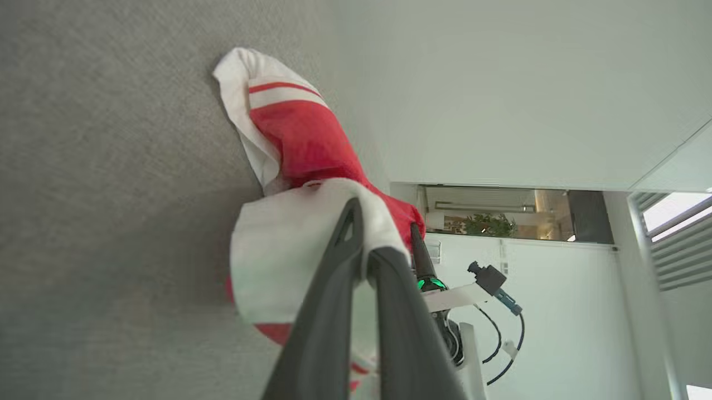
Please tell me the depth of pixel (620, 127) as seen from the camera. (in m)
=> I'd estimate 0.776m.
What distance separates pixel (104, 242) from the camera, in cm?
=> Maybe 11.6cm.
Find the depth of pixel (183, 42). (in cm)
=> Somewhere near 13.8cm.
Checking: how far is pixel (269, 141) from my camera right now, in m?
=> Somewhere near 0.197m.
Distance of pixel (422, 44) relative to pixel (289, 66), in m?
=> Approximately 0.545m.
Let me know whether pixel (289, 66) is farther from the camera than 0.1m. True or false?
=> True.
